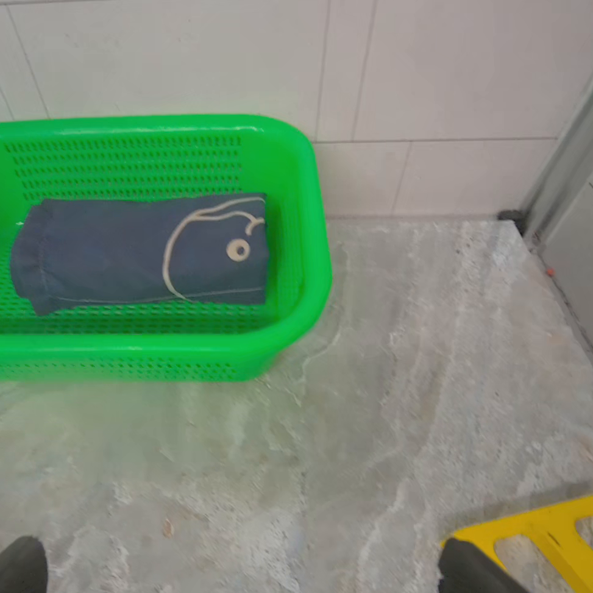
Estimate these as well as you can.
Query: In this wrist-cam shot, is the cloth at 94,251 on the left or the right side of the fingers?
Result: left
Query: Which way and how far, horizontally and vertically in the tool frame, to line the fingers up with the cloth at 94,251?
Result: 5.5 in left, 1.2 in down
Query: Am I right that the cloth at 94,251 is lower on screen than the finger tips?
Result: no
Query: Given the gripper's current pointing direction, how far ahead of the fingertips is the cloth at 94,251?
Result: 11.6 in
